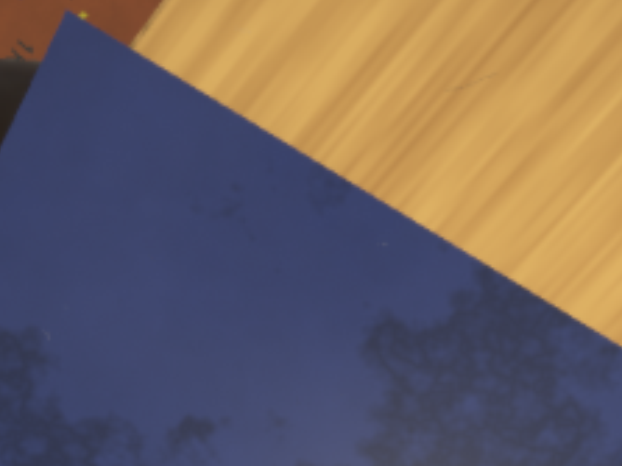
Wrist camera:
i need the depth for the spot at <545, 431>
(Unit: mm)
That's 288 millimetres.
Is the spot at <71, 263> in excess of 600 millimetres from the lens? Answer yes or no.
no
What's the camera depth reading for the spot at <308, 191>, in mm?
The depth is 283 millimetres.
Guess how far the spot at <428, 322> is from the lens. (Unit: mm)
The spot at <428, 322> sits about 286 millimetres away.
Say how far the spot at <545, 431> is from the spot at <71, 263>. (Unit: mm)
approx 161 millimetres
